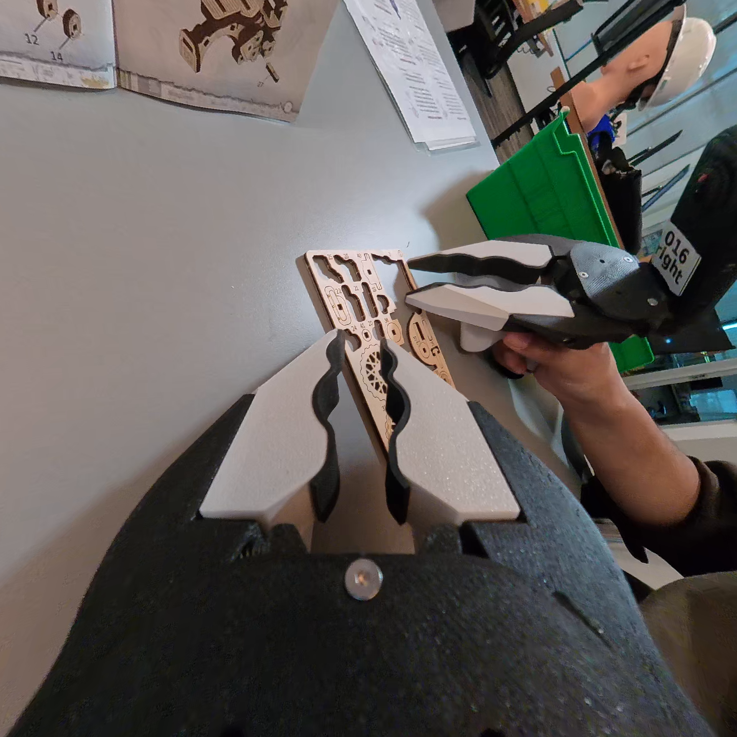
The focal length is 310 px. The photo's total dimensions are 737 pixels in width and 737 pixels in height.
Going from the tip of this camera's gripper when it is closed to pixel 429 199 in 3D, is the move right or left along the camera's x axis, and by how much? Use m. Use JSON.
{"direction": "right", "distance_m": 0.056}

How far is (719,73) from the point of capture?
421.1cm

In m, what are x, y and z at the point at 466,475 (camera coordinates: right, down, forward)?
(0.023, 0.025, 0.072)

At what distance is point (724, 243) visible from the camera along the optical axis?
155 mm

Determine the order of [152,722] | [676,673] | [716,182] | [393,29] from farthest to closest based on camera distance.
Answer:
[393,29] > [676,673] > [716,182] > [152,722]

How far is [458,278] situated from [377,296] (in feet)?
0.27

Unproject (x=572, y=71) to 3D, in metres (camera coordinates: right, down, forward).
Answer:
(3.101, -4.499, 4.691)

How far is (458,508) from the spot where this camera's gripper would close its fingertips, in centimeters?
10.0

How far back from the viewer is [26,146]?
0.303 ft

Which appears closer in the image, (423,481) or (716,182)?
(423,481)

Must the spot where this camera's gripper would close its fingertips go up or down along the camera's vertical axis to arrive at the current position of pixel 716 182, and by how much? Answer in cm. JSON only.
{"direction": "up", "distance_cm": 7.7}

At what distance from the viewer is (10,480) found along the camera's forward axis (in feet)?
0.25

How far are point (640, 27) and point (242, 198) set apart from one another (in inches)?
49.72

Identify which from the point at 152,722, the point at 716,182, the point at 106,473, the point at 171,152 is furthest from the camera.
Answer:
the point at 716,182

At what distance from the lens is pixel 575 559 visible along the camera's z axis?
0.06 metres

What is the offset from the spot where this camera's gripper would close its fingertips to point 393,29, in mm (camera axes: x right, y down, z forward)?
(26, -338, 169)

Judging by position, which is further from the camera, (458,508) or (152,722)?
(458,508)

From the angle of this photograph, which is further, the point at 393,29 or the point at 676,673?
the point at 393,29

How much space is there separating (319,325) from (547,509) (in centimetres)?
12.0

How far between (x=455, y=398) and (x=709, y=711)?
13.00 inches

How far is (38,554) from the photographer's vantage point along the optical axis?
0.247ft

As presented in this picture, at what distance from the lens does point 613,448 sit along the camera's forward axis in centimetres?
31.3

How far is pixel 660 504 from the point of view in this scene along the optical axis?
1.071ft

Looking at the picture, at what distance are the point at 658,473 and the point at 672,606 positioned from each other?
0.12m

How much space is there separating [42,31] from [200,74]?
1.99 inches

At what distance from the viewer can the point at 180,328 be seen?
0.358ft

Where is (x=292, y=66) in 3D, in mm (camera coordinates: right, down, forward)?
(-37, -148, 151)
